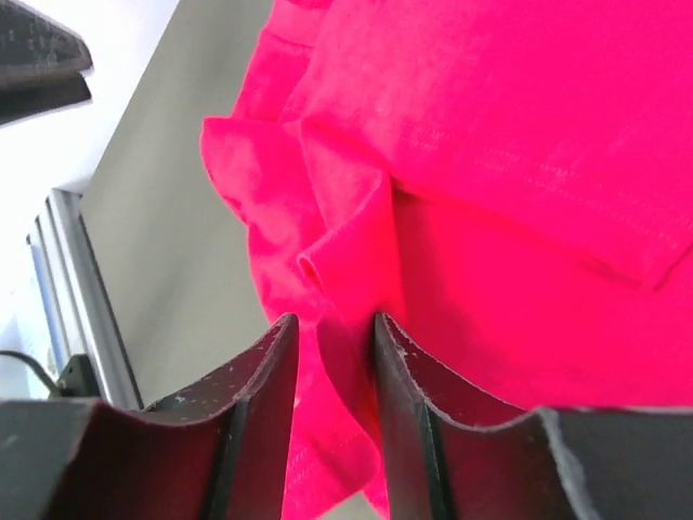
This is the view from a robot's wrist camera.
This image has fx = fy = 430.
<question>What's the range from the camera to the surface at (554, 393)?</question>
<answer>roughly 0.139 meters</answer>
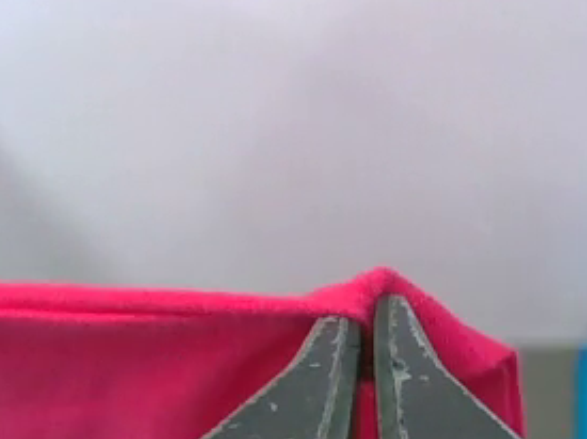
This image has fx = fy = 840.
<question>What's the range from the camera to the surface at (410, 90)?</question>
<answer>roughly 0.812 meters</answer>
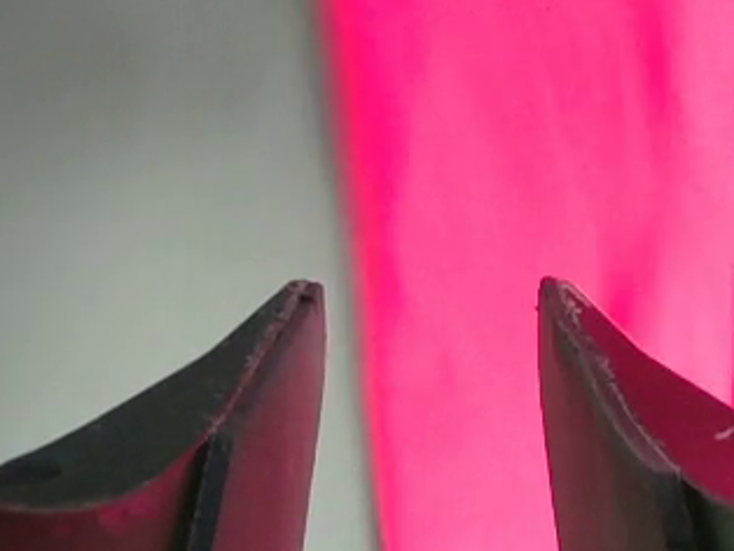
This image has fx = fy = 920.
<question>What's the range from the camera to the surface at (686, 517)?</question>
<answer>roughly 0.063 meters</answer>
